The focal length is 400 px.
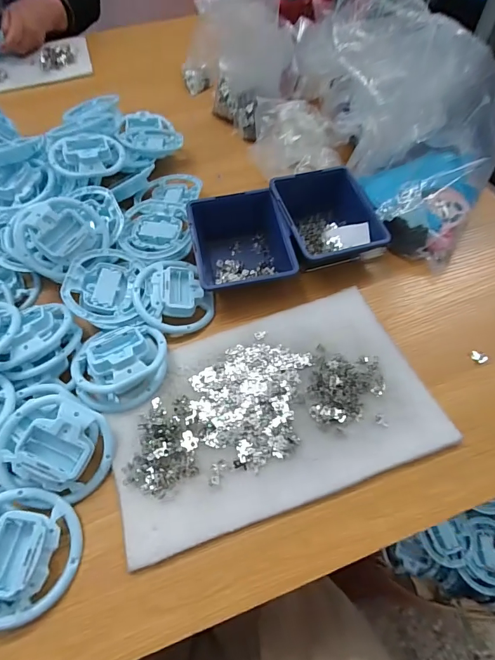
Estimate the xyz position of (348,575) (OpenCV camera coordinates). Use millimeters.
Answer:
(157, 383, 617)

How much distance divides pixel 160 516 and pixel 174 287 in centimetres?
25.8

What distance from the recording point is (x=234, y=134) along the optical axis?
704 mm

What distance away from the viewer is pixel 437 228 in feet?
1.72

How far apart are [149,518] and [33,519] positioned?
0.10m

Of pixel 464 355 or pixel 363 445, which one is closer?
pixel 363 445

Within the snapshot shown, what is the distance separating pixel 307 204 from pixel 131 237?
251mm

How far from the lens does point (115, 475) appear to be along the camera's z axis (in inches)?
15.30

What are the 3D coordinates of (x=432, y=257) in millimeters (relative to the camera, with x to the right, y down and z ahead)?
(247, -96, 530)

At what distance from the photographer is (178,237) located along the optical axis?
531mm

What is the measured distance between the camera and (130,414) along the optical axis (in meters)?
0.42

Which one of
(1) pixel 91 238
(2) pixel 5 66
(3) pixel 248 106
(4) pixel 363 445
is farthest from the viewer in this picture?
(2) pixel 5 66

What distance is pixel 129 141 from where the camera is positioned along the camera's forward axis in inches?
24.92

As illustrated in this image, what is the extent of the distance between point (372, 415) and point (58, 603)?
1.090 ft

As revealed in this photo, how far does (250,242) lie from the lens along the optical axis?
56.3cm

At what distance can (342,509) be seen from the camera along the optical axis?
36.8cm

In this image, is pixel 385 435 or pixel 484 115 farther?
pixel 484 115

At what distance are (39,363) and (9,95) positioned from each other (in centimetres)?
66.2

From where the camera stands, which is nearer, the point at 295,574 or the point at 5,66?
the point at 295,574

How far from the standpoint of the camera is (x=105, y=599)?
33.9 cm

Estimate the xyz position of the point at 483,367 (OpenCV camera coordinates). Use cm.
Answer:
(27.1, 4.2, 45.4)

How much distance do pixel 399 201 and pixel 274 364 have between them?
0.28 metres

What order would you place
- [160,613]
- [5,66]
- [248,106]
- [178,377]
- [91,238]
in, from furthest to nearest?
[5,66] > [248,106] > [91,238] > [178,377] > [160,613]
